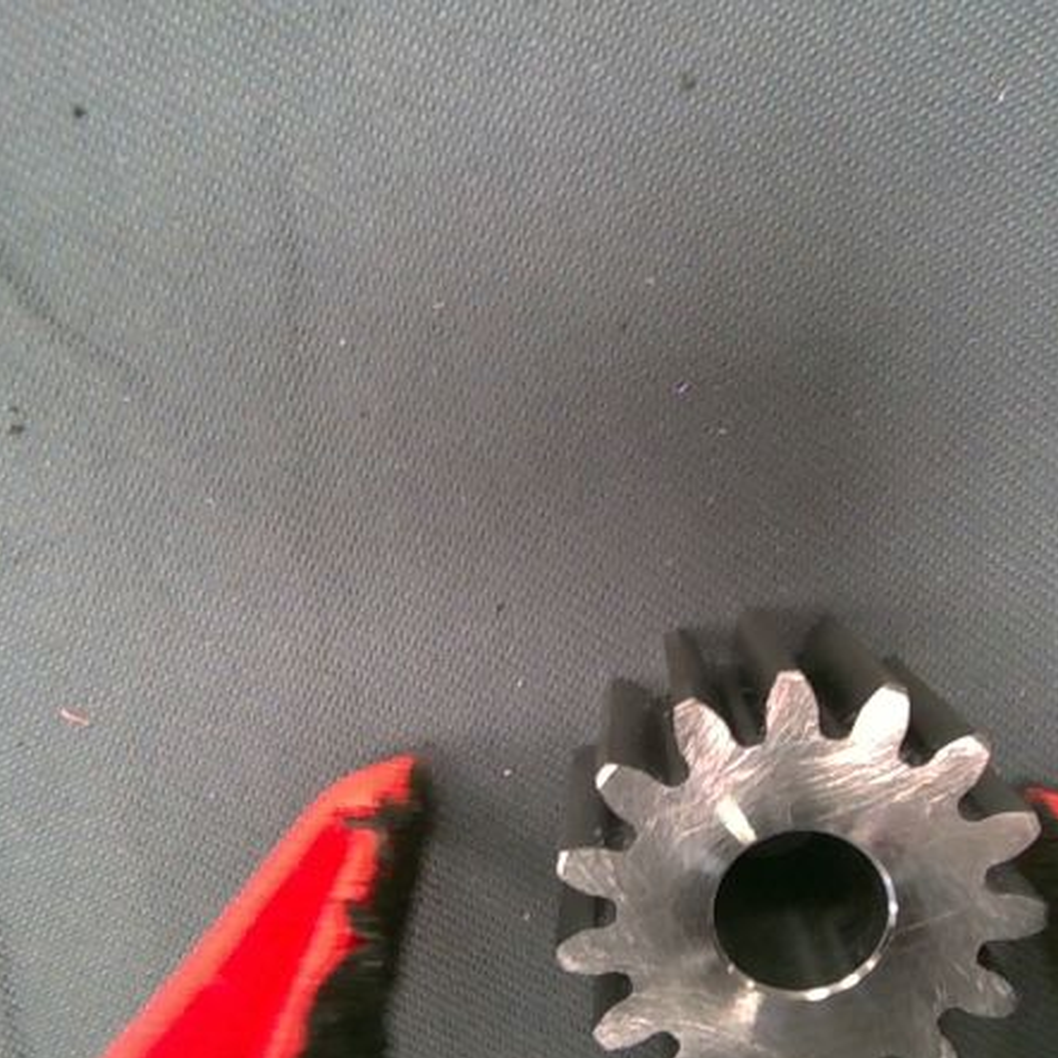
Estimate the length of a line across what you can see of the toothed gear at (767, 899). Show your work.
Physical span ~ 3.5 cm
Edges: (605, 899), (1035, 899)
Apparent span = 1035 - 605 = 430 px
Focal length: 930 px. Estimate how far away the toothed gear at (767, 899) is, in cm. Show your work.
Depth = focal length * physical span / apparent span = 930 * 3.5 / 430 = 7.6 cm
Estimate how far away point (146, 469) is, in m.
0.093
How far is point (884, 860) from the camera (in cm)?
7.5
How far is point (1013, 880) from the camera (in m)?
0.077
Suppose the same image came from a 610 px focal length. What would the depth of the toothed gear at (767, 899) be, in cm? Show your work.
Depth = focal length * physical span / apparent span = 610 * 3.5 / 430 = 5.0 cm
